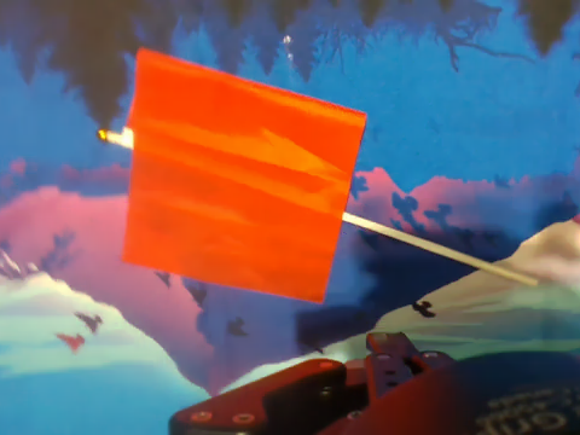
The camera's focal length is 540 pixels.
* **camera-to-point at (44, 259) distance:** 0.372 m
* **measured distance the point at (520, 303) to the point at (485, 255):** 0.041 m
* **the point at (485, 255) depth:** 0.357 m
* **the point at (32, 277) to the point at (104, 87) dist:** 0.138 m
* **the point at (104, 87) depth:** 0.352 m
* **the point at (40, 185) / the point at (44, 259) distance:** 0.050 m
